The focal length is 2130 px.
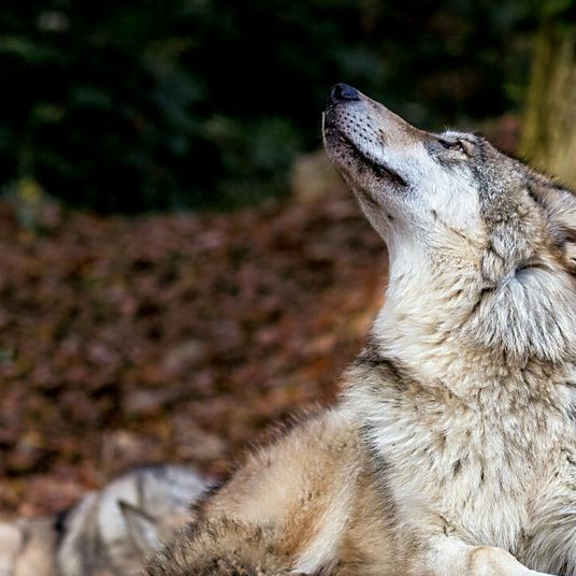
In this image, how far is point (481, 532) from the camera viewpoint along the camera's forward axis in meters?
8.25

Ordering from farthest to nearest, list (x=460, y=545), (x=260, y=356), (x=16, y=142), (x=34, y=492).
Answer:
1. (x=16, y=142)
2. (x=260, y=356)
3. (x=34, y=492)
4. (x=460, y=545)

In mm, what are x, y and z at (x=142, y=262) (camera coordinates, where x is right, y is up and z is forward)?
(-1819, 315, 26669)

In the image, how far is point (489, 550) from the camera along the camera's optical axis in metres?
7.83

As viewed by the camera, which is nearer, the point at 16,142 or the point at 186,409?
the point at 186,409

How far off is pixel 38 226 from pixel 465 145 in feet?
67.0

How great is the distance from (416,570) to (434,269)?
1.54 meters

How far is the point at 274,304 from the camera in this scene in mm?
23611

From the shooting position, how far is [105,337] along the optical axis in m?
22.8

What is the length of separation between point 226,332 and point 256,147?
13.4 meters

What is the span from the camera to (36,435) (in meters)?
18.9

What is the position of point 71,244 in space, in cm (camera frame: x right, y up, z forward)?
(-292, 59, 2877)

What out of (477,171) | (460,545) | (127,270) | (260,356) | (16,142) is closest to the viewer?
(460,545)

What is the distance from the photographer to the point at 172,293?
81.4 feet

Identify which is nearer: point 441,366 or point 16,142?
point 441,366

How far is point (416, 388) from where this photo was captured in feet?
28.9

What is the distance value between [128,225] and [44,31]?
11.9 feet

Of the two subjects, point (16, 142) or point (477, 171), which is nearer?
point (477, 171)

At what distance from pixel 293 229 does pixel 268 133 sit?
29.3ft

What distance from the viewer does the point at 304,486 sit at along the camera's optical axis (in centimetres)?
973

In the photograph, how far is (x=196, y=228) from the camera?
30056mm

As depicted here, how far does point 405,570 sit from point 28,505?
8889 millimetres

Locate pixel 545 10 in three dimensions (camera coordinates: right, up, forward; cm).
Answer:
(199, 215, 1649)
